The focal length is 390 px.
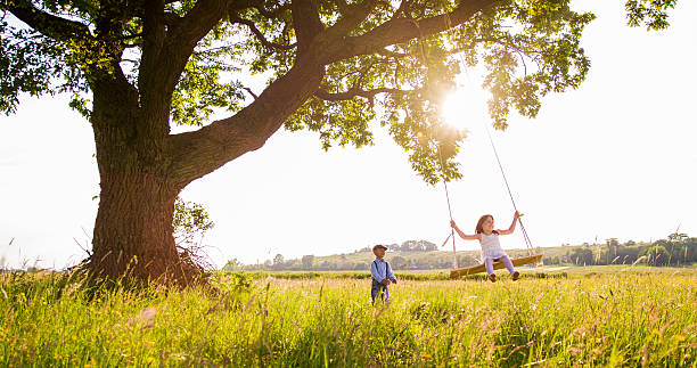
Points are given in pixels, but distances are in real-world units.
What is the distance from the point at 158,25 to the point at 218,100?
4469 millimetres

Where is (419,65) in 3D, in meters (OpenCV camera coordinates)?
(2.24, -3.73, 12.39)

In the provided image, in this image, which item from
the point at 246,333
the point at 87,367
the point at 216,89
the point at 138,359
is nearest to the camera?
the point at 87,367

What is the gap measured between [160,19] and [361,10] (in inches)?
176

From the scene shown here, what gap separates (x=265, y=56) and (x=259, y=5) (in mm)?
2692

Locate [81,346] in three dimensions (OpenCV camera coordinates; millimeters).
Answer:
(-2190, 1336, 3229)

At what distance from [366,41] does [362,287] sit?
567 centimetres

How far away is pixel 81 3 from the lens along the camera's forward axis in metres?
6.45

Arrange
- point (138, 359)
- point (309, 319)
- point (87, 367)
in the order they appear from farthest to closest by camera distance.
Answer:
point (309, 319) > point (138, 359) > point (87, 367)

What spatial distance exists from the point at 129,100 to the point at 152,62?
3.14ft

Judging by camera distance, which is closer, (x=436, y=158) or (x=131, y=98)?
(x=131, y=98)

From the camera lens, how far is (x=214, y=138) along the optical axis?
326 inches

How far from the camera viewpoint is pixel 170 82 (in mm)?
8352

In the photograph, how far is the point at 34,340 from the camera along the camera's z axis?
112 inches

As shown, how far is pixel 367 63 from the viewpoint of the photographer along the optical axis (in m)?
13.4

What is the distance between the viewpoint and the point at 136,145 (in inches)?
313

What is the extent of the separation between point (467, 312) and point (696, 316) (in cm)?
288

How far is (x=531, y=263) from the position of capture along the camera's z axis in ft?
24.5

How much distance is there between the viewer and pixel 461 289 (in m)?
9.16

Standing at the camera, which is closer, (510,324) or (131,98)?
(510,324)

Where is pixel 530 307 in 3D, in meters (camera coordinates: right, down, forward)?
(2.25, 1.52, 4.88)

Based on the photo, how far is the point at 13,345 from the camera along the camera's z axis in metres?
2.98

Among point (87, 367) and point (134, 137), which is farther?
point (134, 137)
